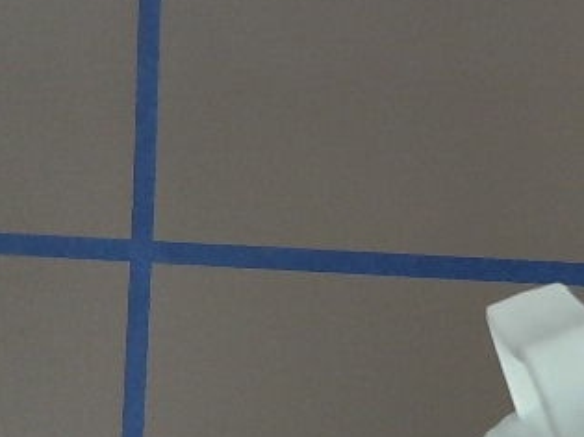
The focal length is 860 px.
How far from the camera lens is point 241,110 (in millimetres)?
384

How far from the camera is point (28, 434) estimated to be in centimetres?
40.7

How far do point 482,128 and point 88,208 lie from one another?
178mm

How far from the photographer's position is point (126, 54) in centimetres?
39.6

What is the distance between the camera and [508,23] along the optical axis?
0.355 m

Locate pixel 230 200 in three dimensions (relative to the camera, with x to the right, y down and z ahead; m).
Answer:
(-0.026, -0.008, 0.385)

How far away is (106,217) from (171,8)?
0.318 feet

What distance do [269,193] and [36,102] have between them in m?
0.115

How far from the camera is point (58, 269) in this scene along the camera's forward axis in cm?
40.4

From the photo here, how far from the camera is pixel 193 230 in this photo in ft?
1.274

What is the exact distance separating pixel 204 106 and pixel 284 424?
0.144 metres

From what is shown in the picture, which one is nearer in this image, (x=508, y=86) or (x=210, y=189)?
(x=508, y=86)

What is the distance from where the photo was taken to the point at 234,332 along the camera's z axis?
0.384m

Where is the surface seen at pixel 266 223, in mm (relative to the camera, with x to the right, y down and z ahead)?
(-11, 2, 381)

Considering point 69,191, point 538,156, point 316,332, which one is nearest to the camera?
point 538,156

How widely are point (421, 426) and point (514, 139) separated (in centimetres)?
12.9

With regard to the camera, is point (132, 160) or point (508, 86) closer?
point (508, 86)

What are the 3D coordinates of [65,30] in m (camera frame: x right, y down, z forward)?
(-0.100, -0.084, 0.403)

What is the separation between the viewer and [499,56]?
0.357m

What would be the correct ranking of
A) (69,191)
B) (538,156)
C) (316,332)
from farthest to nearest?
(69,191) > (316,332) > (538,156)

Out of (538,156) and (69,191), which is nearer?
(538,156)

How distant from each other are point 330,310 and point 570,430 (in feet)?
0.779

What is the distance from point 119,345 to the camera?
0.397 m
